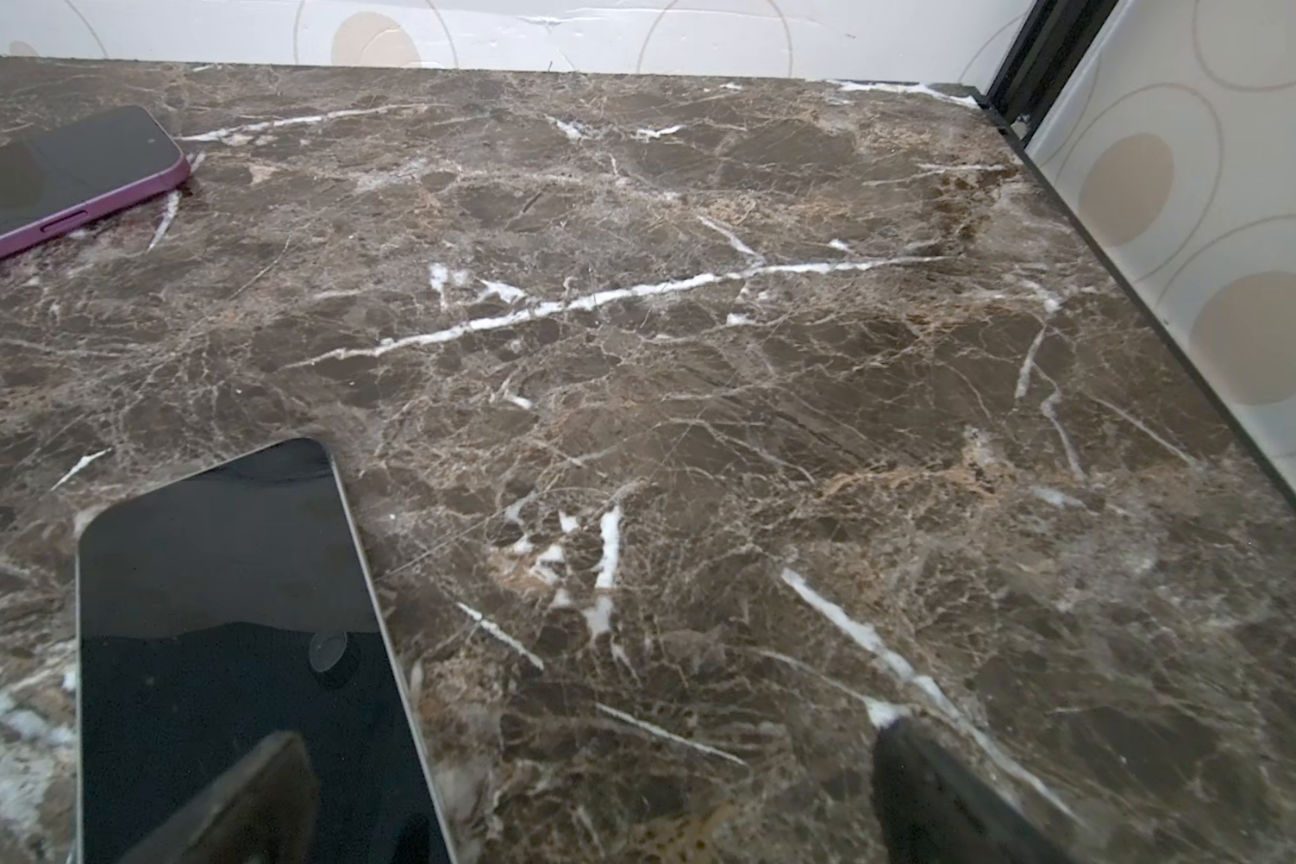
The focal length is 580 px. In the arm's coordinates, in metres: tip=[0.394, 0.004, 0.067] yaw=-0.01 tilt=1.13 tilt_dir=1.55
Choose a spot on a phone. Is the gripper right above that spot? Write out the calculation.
Phone: at (229, 617)
Spot straight below the gripper: (583, 807)
Gap right in the picture ~ -0.098 m
Gap up in the picture ~ 0.043 m
Picture right, in the arm's axes = (cos(yaw), sin(yaw)) = (cos(-0.01), sin(-0.01)) = (1.000, -0.010)
Picture up, in the arm's axes = (-sin(yaw), cos(yaw)) = (0.010, 1.000)
Move = gap right * picture right + gap up * picture up = -0.098 * (1.000, -0.010) + 0.043 * (0.010, 1.000) = (-0.098, 0.044) m
New position = tip + move = (0.394, 0.004) + (-0.098, 0.044) = (0.296, 0.048) m
Distance to move = sqrt((-0.098)**2 + 0.044**2) = 0.107 m
Lined up (within 0.02 m)? 0.107 >= 0.02, so no
